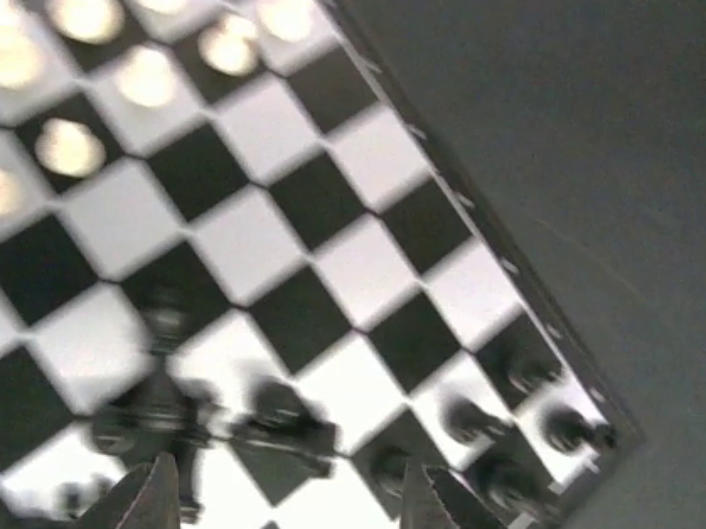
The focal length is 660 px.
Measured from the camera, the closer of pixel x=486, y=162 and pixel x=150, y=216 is pixel x=150, y=216.
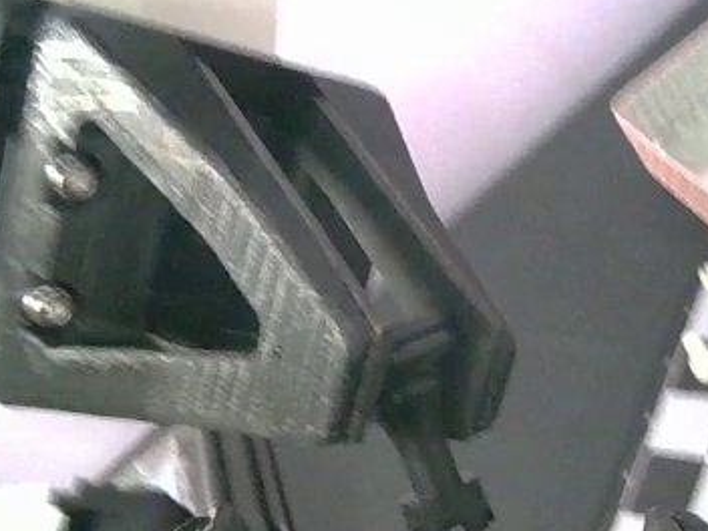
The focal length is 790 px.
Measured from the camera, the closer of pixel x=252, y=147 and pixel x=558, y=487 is pixel x=252, y=147.
